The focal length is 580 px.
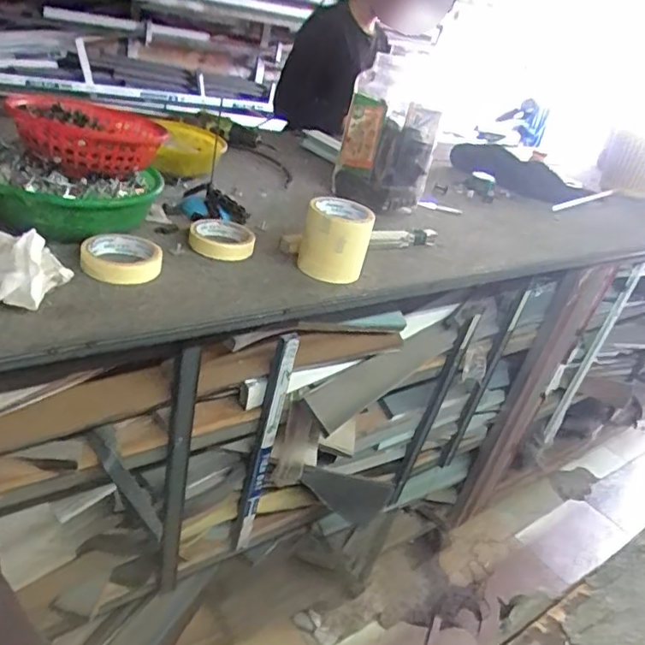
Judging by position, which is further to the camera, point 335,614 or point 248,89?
point 248,89

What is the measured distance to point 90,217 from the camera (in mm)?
677

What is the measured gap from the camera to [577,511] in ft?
6.880

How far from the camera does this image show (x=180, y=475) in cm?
82.6

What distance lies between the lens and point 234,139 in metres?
1.189

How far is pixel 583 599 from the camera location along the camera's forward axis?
0.563m

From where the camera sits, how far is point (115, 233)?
717 millimetres

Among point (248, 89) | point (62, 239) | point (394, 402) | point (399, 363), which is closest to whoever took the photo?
point (62, 239)

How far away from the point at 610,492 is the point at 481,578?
81.1 cm

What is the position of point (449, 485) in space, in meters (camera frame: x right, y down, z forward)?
(0.363, 0.465, 1.651)

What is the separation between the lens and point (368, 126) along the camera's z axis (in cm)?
92.6

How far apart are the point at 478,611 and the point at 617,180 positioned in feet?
4.474

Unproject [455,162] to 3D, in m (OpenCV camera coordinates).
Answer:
(0.349, -0.419, 1.517)

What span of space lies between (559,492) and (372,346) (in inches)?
60.92

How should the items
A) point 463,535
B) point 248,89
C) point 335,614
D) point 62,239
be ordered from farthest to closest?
point 248,89 → point 463,535 → point 335,614 → point 62,239

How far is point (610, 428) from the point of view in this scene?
2.408m

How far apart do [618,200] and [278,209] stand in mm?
1226

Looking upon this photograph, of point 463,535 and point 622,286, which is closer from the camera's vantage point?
point 622,286

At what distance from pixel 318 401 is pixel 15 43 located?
5.061 ft

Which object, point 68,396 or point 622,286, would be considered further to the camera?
point 622,286

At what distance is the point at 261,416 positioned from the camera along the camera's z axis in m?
0.902

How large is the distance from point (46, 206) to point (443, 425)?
1.003 metres

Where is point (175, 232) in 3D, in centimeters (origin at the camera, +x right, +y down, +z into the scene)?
(-20.7, -12.7, 81.5)
